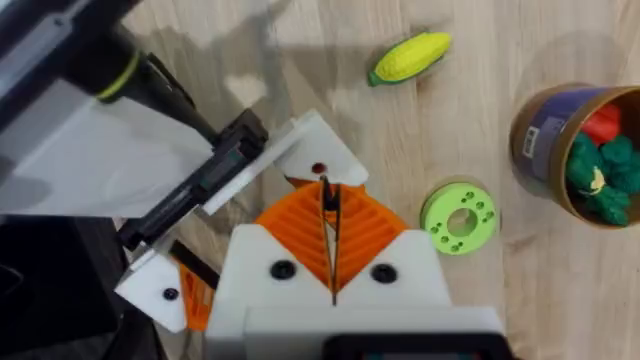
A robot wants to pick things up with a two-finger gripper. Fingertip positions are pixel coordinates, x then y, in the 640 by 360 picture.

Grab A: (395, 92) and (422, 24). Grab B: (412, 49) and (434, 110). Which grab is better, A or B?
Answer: A

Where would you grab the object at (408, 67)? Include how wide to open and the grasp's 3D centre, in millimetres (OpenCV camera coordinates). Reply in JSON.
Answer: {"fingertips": [[395, 32], [415, 84]], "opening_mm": 57, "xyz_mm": [84, -120, 381]}

